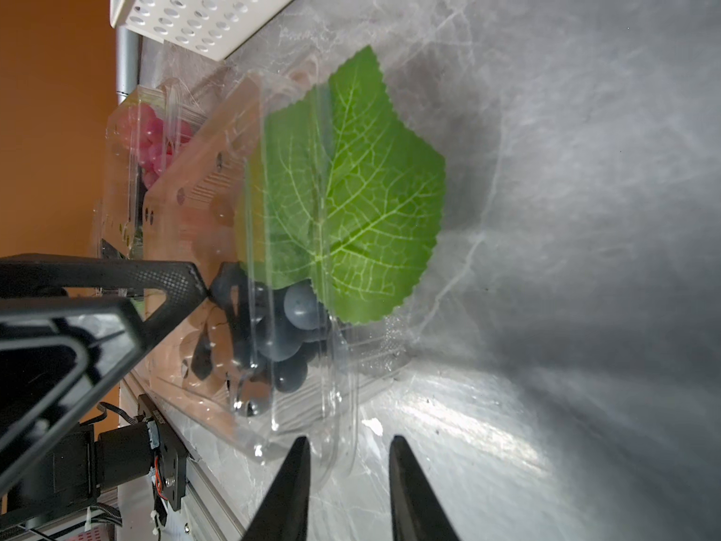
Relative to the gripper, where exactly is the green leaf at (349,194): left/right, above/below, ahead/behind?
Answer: left by 0.001 m, up by 0.066 m and forward by 0.029 m
